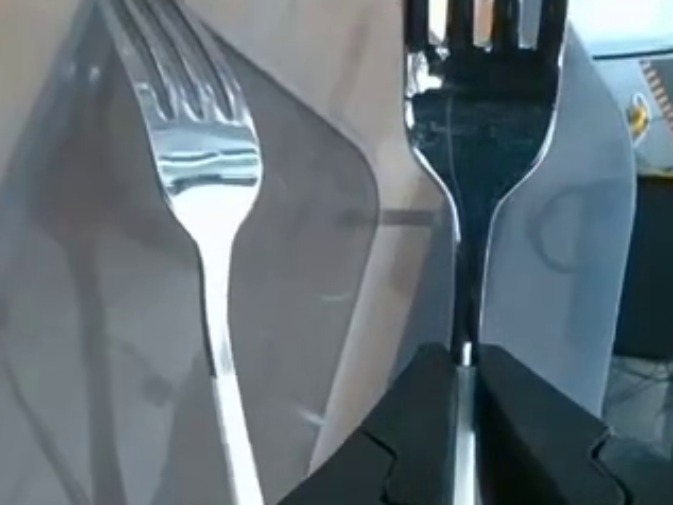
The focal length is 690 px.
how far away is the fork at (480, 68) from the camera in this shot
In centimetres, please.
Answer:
about 9.3 centimetres
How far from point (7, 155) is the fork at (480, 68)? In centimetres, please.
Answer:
about 9.8 centimetres
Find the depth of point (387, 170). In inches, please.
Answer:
about 9.1 inches
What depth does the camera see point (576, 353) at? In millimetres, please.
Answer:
about 177 millimetres
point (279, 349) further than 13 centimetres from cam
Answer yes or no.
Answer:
yes
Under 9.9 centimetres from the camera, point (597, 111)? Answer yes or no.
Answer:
no
